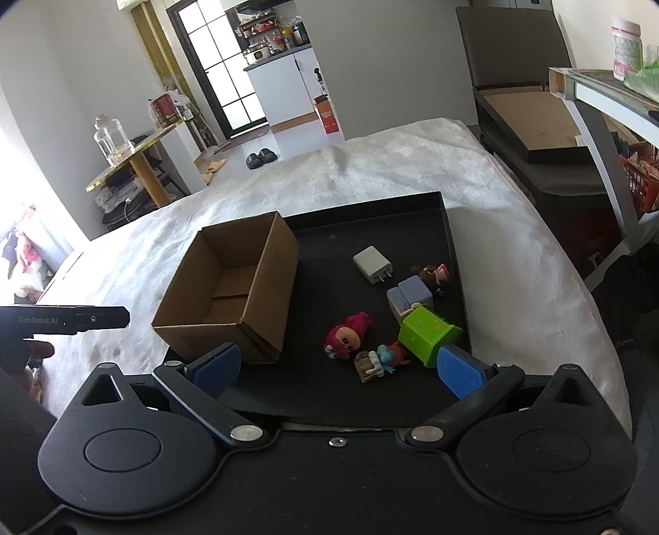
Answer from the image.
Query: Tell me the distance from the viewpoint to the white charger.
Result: ~15.9 in.
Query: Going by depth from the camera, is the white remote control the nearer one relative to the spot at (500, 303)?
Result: White remote control not visible.
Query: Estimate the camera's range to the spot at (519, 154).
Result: ~21.3 in.
